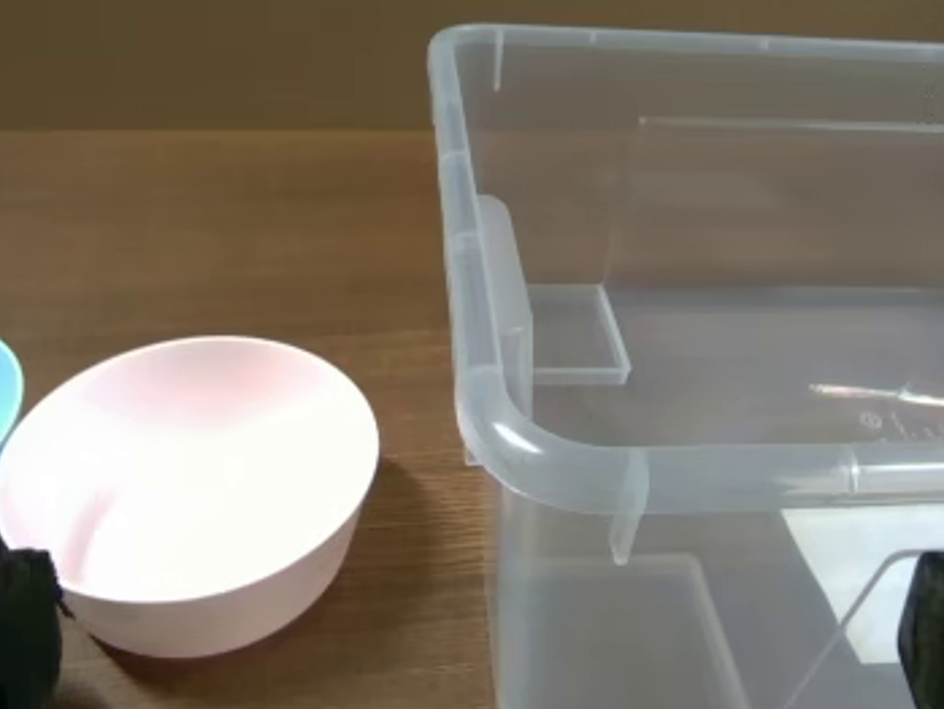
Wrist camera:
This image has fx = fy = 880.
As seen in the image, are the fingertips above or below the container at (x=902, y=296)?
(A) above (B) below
B
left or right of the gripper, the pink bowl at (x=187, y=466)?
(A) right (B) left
B
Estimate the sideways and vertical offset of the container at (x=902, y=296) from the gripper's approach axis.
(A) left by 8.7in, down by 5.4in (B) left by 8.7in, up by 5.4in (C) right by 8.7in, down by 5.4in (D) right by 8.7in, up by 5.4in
C
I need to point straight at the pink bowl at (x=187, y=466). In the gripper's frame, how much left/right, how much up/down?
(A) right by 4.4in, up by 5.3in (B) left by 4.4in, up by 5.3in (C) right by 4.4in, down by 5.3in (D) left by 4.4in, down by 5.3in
D
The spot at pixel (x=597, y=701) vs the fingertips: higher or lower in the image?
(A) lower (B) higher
A
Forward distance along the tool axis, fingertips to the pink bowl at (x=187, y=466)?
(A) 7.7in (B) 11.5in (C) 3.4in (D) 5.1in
A
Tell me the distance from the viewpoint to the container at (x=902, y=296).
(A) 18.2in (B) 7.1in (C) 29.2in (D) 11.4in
A
